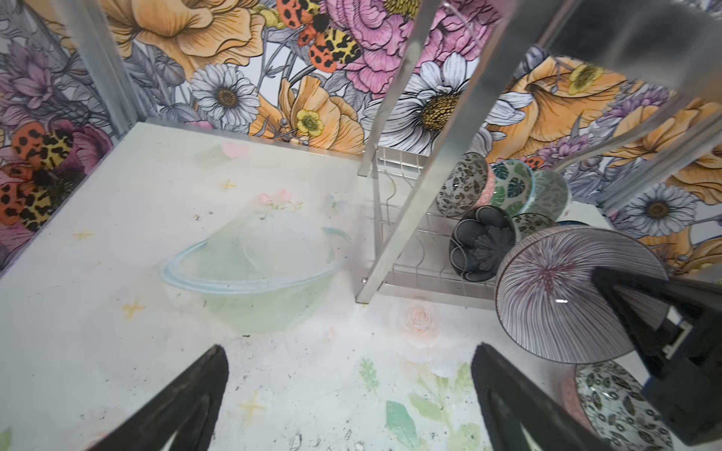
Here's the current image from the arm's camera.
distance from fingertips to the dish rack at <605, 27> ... 8 inches
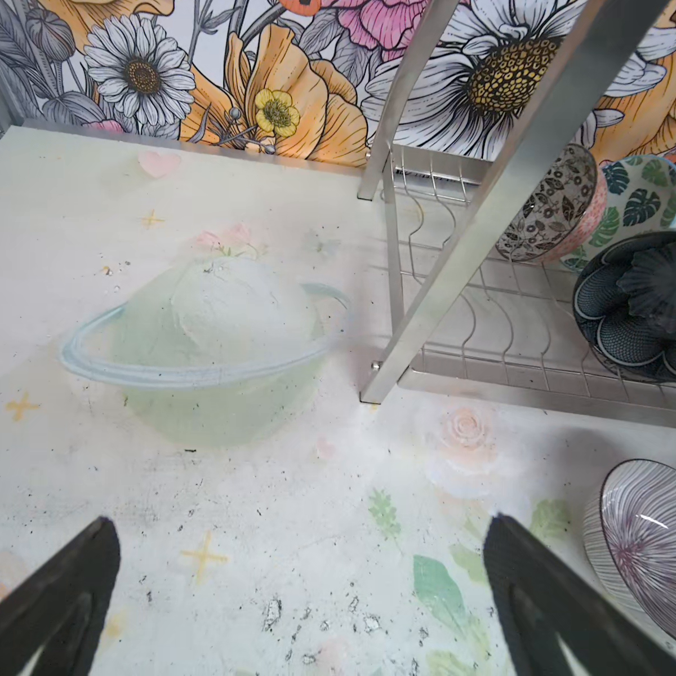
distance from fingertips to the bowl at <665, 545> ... 15 inches
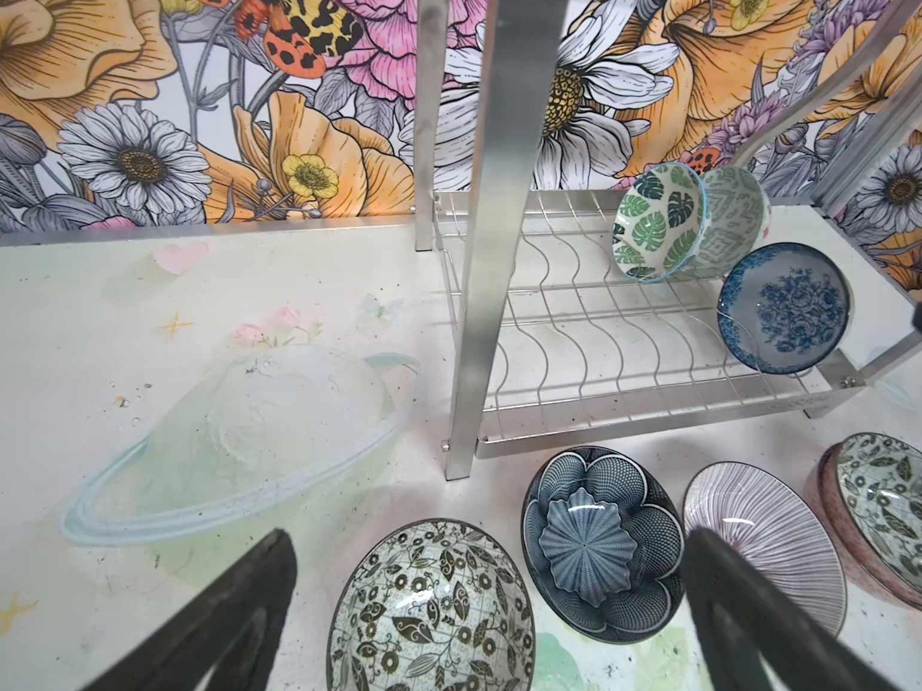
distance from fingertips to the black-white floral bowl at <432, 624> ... 9 inches
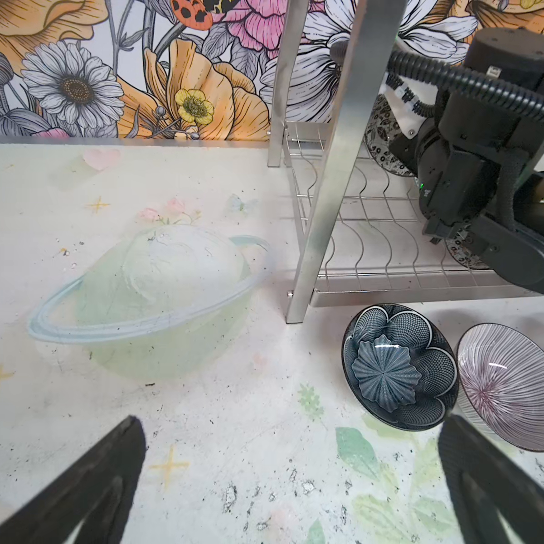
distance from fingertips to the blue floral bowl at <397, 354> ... 11 inches
